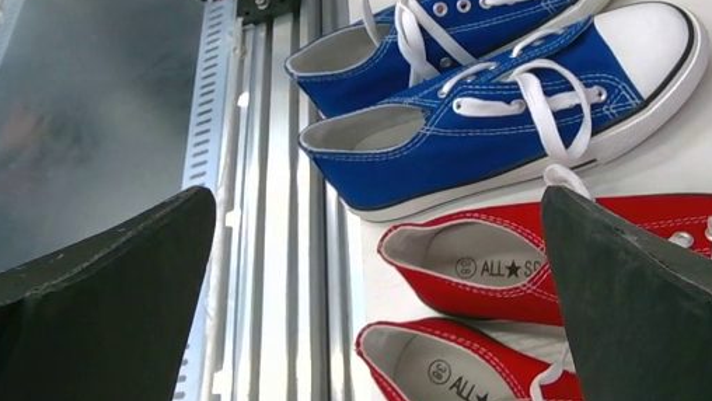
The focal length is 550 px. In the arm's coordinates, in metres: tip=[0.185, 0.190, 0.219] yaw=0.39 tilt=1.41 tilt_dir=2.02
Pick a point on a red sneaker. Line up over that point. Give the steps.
Red sneaker: pixel (468, 394)
Where the gripper would land: (502, 323)
Error right in the picture ≈ -0.025 m
Error up in the picture ≈ -0.032 m
Picture right, in the arm's axes = (cos(yaw), sin(yaw)) = (cos(0.39), sin(0.39)) = (0.925, 0.380)
Picture up, in the arm's axes = (-sin(yaw), cos(yaw)) = (-0.380, 0.925)
Move = error right × picture right + error up × picture up = -0.025 × (0.925, 0.380) + (-0.032) × (-0.380, 0.925) = (-0.011, -0.039) m
New position = tip + move = (0.185, 0.190) + (-0.011, -0.039) = (0.174, 0.151) m
Distance to move = √((-0.011)² + (-0.039)²) = 0.041 m
Already lined up (within 0.02 m)? 0.041 ≥ 0.02, so no
